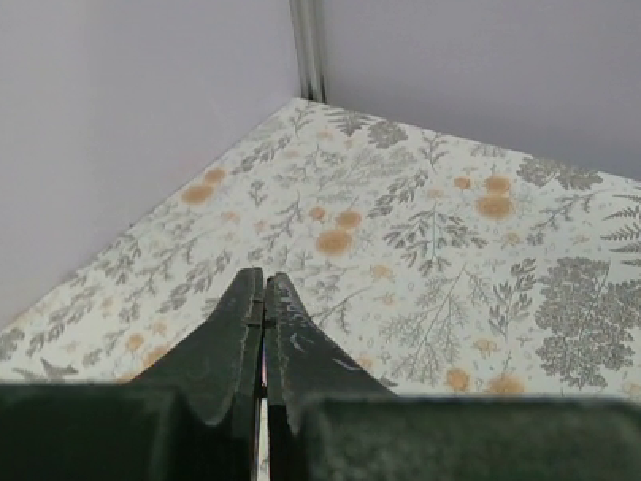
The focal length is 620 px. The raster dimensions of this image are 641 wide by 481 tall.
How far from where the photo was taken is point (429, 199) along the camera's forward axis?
721 millimetres

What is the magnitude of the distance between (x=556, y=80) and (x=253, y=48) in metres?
0.38

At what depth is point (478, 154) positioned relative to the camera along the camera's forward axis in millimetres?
774

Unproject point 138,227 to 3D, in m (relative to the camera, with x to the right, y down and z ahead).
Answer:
(-0.221, -0.015, 0.736)

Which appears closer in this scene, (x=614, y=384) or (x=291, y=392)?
(x=291, y=392)

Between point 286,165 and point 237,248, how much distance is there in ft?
0.53

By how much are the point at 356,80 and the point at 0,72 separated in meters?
0.50

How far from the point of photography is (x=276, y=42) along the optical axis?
0.86 m

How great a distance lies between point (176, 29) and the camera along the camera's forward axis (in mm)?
698

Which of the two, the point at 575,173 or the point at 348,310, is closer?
the point at 348,310

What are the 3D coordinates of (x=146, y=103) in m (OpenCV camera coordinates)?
(-0.201, -0.158, 0.696)

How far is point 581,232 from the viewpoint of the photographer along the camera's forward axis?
655 mm

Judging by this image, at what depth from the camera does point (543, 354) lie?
55.0cm

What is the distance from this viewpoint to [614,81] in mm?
696

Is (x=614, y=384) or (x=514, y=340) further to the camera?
(x=514, y=340)

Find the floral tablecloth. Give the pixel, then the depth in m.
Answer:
(522,250), 0.645 m

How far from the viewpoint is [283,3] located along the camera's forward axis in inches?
33.04

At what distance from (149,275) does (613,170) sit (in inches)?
21.89
